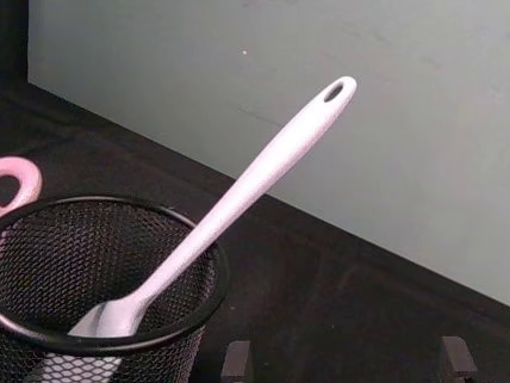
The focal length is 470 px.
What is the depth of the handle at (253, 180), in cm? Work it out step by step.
Physical span ≈ 13.0 cm
Endpoints: (131, 304), (354, 80)
Span in pixels = √((354 − 131)² + (304 − 80)²) = 316 px
Depth = focal length × physical span ÷ span in pixels = 470 × 13.0 ÷ 316 = 19.3 cm
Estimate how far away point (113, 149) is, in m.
0.44
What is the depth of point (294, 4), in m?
0.68
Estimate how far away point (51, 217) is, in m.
0.20
